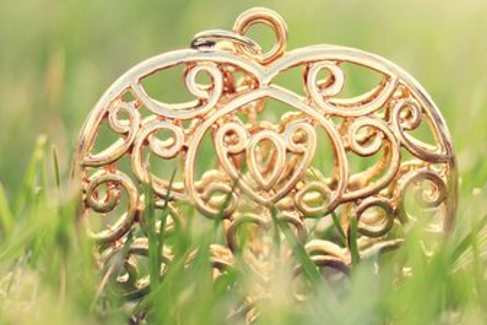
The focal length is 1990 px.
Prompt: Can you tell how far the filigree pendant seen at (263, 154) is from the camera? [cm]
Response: I'd say 21.3 cm.

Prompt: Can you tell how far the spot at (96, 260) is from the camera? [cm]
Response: I'd say 20.3 cm.

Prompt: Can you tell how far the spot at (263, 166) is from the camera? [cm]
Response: I'd say 21.0 cm.

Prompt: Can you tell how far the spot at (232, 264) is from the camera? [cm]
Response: I'd say 20.2 cm.

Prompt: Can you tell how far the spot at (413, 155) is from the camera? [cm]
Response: I'd say 20.4 cm.

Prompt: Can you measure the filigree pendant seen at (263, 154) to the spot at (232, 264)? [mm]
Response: Approximately 16 mm.

